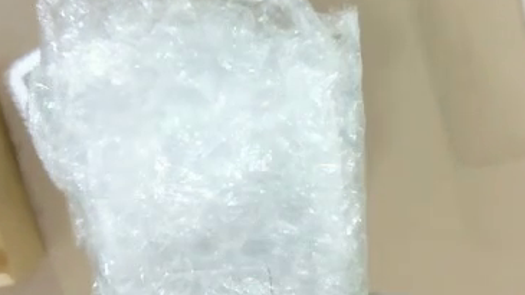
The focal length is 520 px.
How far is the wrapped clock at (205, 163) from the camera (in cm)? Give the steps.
Actual span: about 5.8 cm
Edge pixels: (46, 168), (363, 160)
Span in the image = sqrt((363 - 46)^2 + (168 - 160)^2) = 317 px
Depth = focal length * actual span / span in the image = 520 * 5.8 / 317 = 9.5 cm
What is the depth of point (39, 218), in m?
0.58
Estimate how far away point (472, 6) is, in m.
0.52
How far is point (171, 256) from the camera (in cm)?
9.2
